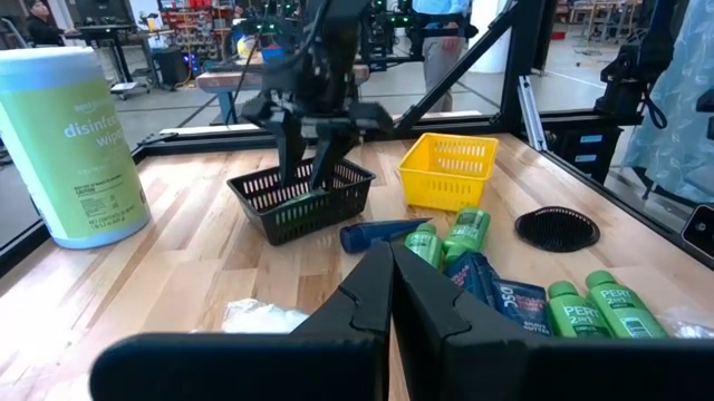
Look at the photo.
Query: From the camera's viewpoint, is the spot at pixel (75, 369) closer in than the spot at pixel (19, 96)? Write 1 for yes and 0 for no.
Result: 1
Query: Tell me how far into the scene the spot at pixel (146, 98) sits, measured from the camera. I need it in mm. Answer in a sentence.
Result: Relative to the camera, the spot at pixel (146, 98) sits at a depth of 4563 mm.
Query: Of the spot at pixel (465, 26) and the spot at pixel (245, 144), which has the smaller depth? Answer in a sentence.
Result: Of the spot at pixel (465, 26) and the spot at pixel (245, 144), the one in front from the camera's view is the spot at pixel (245, 144).
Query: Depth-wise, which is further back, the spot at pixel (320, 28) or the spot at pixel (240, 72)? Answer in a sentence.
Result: Of the spot at pixel (320, 28) and the spot at pixel (240, 72), the more distant from the viewpoint is the spot at pixel (240, 72).
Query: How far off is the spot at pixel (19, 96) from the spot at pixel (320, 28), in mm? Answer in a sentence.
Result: The spot at pixel (19, 96) lies at a distance from the spot at pixel (320, 28) of about 293 mm.
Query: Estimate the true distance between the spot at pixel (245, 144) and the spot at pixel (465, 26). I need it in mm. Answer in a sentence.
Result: A string stretched from the spot at pixel (245, 144) to the spot at pixel (465, 26) would measure 1355 mm.
